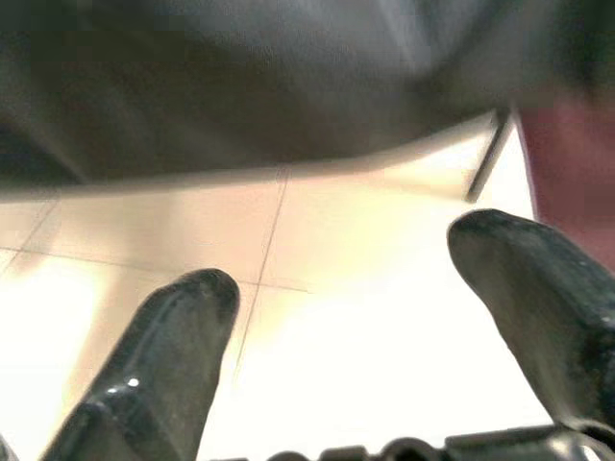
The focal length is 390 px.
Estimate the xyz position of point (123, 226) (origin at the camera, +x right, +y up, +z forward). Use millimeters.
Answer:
(-408, -1, 857)

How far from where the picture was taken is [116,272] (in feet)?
2.672

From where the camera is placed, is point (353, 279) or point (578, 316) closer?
point (578, 316)

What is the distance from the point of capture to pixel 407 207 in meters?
0.844

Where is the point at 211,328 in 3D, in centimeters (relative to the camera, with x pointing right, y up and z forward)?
(-2.2, -2.3, 8.7)

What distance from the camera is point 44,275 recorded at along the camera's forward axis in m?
0.815

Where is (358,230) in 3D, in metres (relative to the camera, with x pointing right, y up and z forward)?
(0.108, -0.009, 0.830)

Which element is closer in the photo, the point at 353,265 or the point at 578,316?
the point at 578,316

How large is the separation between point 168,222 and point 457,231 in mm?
833

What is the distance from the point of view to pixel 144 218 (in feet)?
2.830

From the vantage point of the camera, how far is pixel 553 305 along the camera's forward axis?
0.211ft

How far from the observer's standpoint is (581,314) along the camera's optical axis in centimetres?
5.9

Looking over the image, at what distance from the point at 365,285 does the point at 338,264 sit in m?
0.069

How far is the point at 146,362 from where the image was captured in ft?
0.208

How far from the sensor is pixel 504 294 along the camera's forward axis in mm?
81

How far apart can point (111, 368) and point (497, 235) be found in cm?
7.6

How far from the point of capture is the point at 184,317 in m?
0.076

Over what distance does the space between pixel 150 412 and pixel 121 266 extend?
84.5 cm
